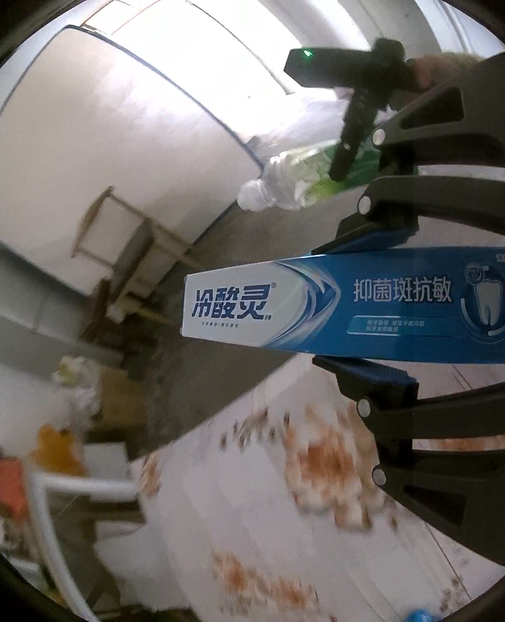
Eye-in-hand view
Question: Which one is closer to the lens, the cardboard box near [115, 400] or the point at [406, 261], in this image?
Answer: point at [406, 261]

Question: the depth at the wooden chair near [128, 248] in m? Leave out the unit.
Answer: 1.058

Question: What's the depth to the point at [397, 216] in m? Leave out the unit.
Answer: 0.065

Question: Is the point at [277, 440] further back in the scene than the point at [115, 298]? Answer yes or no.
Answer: no

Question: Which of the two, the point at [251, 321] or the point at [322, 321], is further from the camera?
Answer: point at [251, 321]

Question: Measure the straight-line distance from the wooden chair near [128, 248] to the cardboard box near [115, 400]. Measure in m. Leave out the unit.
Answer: 0.818

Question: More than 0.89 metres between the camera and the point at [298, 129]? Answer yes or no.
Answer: yes

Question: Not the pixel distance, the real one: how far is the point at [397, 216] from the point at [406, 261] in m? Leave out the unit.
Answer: 0.022

